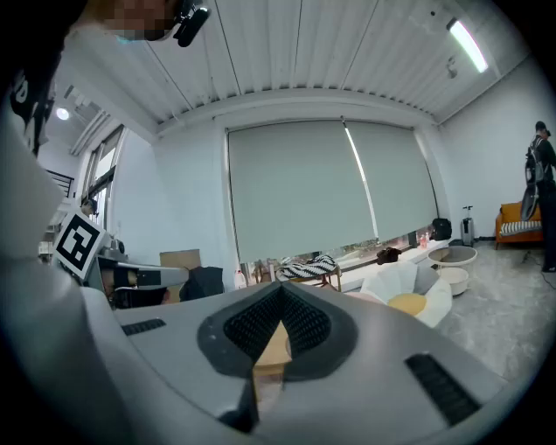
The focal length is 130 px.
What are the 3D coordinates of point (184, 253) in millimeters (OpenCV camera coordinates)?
(-1047, 361, 1297)

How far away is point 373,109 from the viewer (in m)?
1.374

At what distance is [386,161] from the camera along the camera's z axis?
151.5 centimetres

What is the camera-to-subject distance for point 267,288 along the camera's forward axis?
0.098 m

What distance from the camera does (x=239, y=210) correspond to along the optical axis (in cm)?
153.6

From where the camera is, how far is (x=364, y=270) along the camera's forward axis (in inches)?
55.37

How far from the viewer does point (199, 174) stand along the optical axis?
1.385 meters

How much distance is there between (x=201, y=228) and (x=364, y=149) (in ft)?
7.856

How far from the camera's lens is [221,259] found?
4.257 ft

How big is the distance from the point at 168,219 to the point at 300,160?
1814 millimetres

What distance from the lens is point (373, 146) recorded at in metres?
1.536

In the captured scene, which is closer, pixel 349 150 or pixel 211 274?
pixel 211 274

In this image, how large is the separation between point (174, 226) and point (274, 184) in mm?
1327

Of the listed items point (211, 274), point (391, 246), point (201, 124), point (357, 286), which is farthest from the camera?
point (391, 246)

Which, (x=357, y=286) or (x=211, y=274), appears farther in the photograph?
(x=357, y=286)

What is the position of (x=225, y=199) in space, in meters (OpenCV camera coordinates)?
(-0.589, -0.254, 1.421)

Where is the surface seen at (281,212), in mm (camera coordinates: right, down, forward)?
(46, -122, 1517)

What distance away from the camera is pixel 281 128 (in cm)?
159.0

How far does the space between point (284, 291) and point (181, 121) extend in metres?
2.364

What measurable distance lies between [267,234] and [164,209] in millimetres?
1346

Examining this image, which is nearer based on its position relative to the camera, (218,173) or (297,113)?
(218,173)

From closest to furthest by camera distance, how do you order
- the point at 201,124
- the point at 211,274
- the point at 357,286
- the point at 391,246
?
1. the point at 211,274
2. the point at 357,286
3. the point at 201,124
4. the point at 391,246

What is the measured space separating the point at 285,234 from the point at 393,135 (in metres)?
2.524
